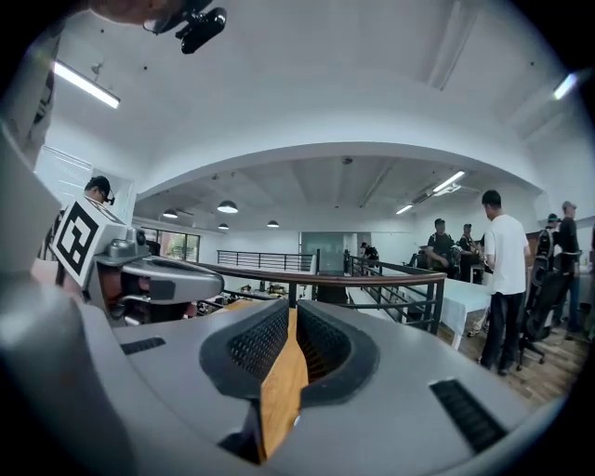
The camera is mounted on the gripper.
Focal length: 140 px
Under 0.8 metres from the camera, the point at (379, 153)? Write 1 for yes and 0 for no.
0
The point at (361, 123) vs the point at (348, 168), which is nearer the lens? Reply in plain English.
The point at (361, 123) is closest.
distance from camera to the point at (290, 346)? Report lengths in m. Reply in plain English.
Depth: 0.56 metres.
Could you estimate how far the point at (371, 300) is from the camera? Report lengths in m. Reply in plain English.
2.80 metres, roughly.
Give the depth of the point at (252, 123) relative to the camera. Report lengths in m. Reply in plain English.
1.43 metres, roughly.
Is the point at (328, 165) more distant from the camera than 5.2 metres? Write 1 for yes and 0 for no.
0
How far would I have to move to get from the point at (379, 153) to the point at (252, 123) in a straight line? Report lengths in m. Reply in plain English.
Around 1.52 metres, point to point.
